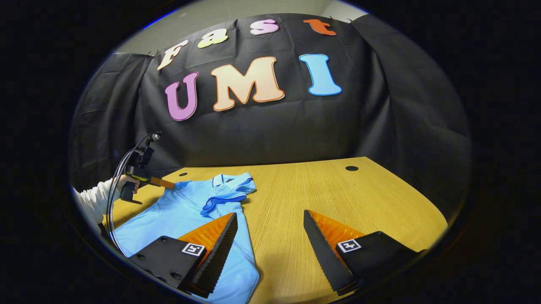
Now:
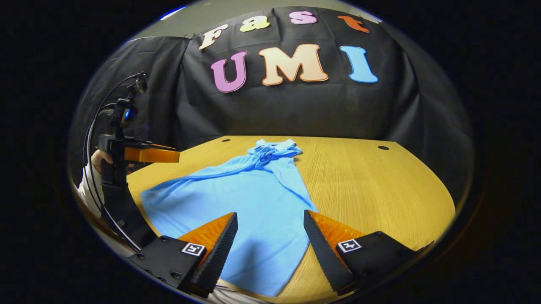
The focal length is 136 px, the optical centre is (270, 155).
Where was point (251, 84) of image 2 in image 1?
[203, 110]
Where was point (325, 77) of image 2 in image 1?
[281, 94]
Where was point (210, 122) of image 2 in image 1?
[168, 153]
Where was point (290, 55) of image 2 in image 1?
[244, 73]
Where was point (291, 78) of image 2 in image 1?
[244, 100]
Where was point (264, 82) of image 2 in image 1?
[215, 107]
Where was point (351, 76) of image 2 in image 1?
[310, 89]
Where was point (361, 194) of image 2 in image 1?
hidden
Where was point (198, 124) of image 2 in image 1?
[157, 156]
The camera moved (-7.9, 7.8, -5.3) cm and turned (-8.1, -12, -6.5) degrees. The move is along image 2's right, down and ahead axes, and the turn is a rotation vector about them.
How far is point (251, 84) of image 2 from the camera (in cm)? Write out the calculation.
In image 1: (203, 110)
Lens distortion: too large to triangulate
Depth ≈ 69.2 cm
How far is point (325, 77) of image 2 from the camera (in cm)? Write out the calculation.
In image 1: (281, 94)
Lens distortion: too large to triangulate
Depth ≈ 54.6 cm
